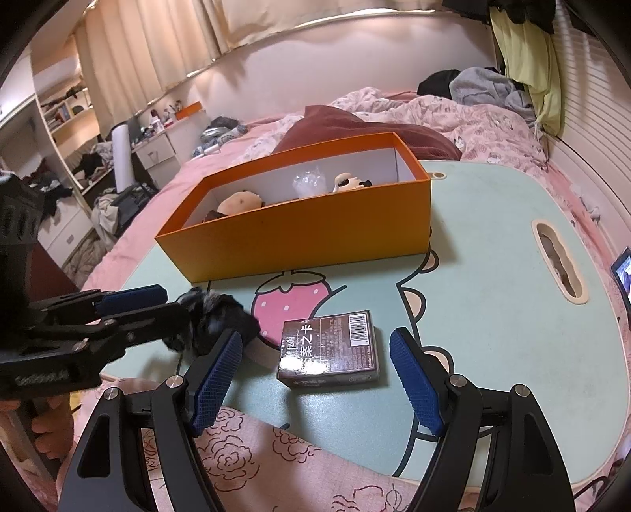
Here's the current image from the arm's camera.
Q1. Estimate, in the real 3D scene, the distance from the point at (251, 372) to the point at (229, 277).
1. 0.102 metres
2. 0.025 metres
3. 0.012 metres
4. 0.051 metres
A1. 1

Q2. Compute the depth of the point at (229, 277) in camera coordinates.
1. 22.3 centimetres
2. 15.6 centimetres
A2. 1

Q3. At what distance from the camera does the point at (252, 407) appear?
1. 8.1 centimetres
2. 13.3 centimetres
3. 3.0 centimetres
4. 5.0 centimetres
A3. 2

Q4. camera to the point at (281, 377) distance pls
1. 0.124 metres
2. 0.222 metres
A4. 1

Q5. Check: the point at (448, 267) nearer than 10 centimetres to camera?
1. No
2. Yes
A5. 1

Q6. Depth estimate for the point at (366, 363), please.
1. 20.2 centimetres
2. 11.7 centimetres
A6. 2

